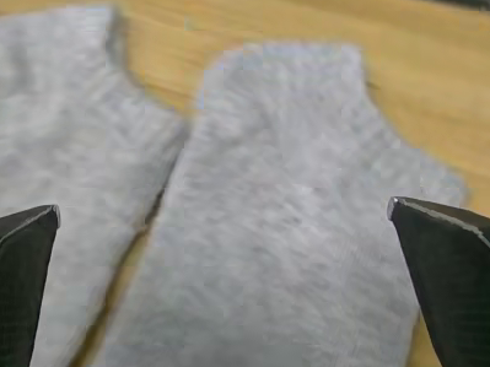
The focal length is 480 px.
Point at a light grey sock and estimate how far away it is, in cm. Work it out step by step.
Location: (259, 339)
Edges: (153, 233), (410, 336)
Size in the image = √((410 − 153)² + (336 − 233)²) = 277 px
Actual size ≈ 8.3 cm
Distance = focal length × actual size / size in the image = 480 × 8.3 / 277 = 14.4 cm
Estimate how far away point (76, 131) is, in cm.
16.8
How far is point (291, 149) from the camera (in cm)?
16.4
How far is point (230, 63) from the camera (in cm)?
17.8
